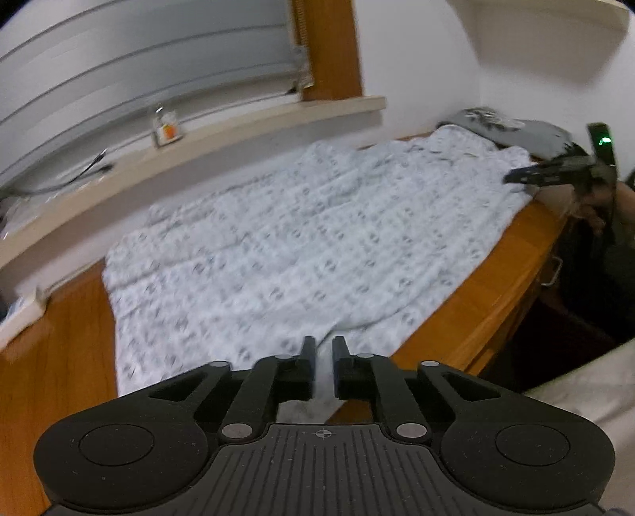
How far back from the lens is the patterned shirt seen at (277, 246)? Answer in cm.
=> 30.4 centimetres.
From where this photo was taken, how far away is point (314, 276)? Answer in cm.
=> 26.0 centimetres.
Camera distance of point (131, 291)? Answer in cm.
=> 25.8 centimetres.
